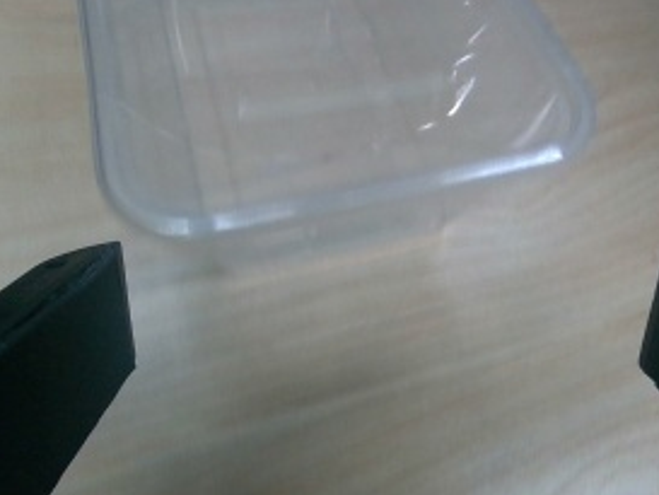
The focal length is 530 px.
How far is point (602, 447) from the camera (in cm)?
15.9
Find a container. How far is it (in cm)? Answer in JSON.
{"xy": [322, 88], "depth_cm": 20.9}
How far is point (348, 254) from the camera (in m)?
0.178
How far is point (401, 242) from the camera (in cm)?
18.2
